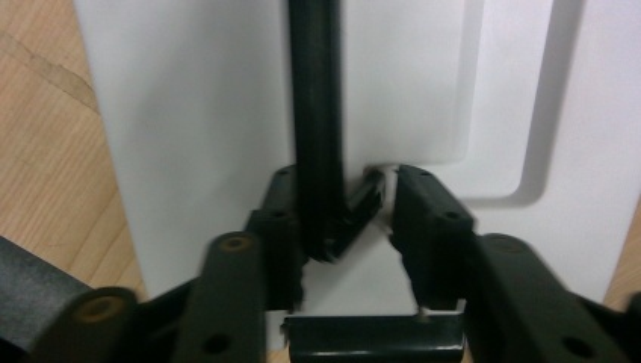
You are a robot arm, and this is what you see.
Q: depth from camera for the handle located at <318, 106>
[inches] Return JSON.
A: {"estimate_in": 2.6}
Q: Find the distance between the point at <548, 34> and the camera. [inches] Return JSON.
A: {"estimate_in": 3.8}
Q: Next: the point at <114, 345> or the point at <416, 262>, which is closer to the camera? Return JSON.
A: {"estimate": "point at <114, 345>"}
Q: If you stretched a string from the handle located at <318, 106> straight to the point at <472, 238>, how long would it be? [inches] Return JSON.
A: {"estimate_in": 1.7}
